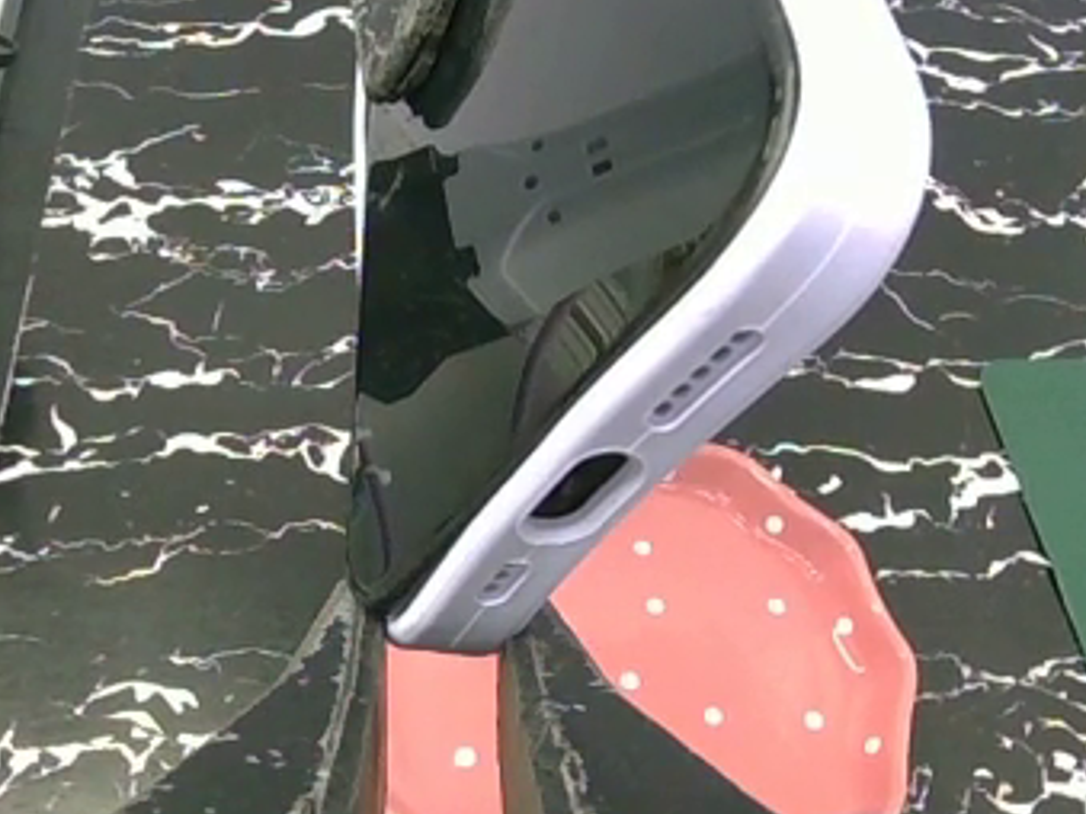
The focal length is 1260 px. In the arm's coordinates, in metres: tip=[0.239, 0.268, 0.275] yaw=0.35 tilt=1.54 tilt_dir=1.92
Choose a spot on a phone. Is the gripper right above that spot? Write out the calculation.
Phone: pixel (674, 177)
Where the gripper would land: (446, 609)
Error right in the image ≈ 0.012 m
Error up in the image ≈ -0.002 m
Image right, in the arm's axes = (cos(yaw), sin(yaw)) = (cos(0.35), sin(0.35)) = (0.939, 0.343)
Image up, in the arm's axes = (-sin(yaw), cos(yaw)) = (-0.343, 0.939)
Move = error right · image right + error up · image up = 0.012 · (0.939, 0.343) + (-0.002) · (-0.343, 0.939) = (0.012, 0.002) m
Goal = tip + move = (0.239, 0.268) + (0.012, 0.002) = (0.251, 0.270) m
Distance to move = √(0.012² + 0.002²) = 0.012 m
Lined up (within 0.02 m)? 0.012 < 0.02, so yes
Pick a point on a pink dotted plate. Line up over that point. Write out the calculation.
Pink dotted plate: pixel (728, 610)
Where the gripper would land: (446, 609)
Error right in the image ≈ 0.121 m
Error up in the image ≈ 0.153 m
Image right, in the arm's axes = (cos(yaw), sin(yaw)) = (cos(0.35), sin(0.35)) = (0.939, 0.343)
Image up, in the arm's axes = (-sin(yaw), cos(yaw)) = (-0.343, 0.939)
Move = error right · image right + error up · image up = 0.121 · (0.939, 0.343) + 0.153 · (-0.343, 0.939) = (0.061, 0.185) m
Goal = tip + move = (0.239, 0.268) + (0.061, 0.185) = (0.300, 0.453) m
Distance to move = √(0.061² + 0.185²) = 0.195 m
Already lined up (within 0.02 m)? 0.195 ≥ 0.02, so no
